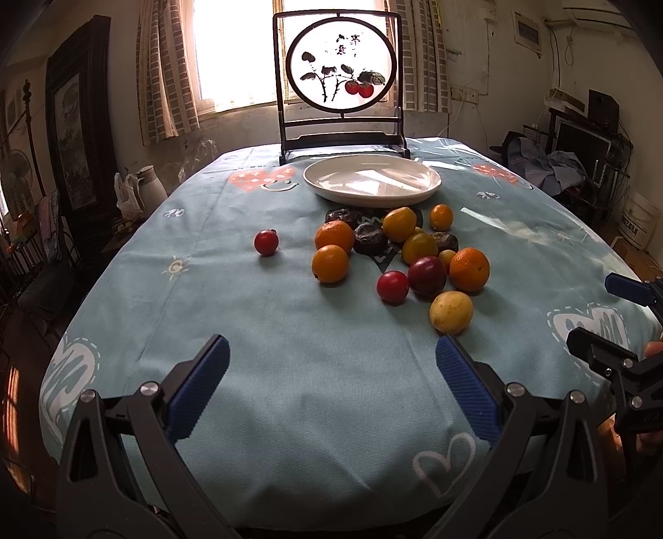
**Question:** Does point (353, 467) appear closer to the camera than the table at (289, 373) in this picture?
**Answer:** Yes.

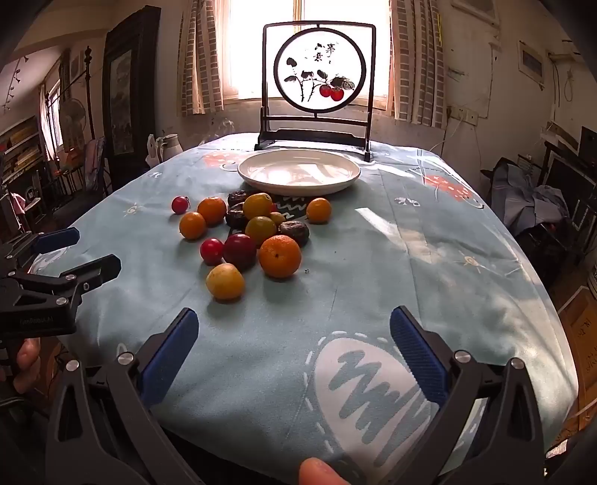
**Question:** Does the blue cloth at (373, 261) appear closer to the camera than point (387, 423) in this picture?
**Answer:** No.

